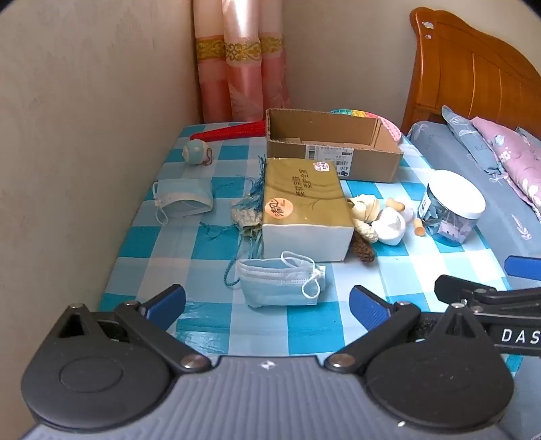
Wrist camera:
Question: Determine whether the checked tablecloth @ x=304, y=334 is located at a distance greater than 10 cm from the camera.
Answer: yes

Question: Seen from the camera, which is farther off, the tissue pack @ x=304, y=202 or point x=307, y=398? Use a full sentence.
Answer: Comparing point x=307, y=398 and the tissue pack @ x=304, y=202, the more distant object is the tissue pack @ x=304, y=202.

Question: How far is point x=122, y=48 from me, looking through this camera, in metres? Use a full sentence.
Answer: Point x=122, y=48 is at a depth of 0.241 m.

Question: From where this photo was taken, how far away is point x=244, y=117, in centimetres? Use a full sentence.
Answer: The estimated depth of point x=244, y=117 from the camera is 62.7 cm.

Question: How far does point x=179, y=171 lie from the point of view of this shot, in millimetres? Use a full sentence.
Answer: Point x=179, y=171 has a depth from the camera of 429 mm.

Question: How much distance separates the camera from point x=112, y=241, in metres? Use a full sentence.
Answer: The camera is separated from point x=112, y=241 by 0.287 m.

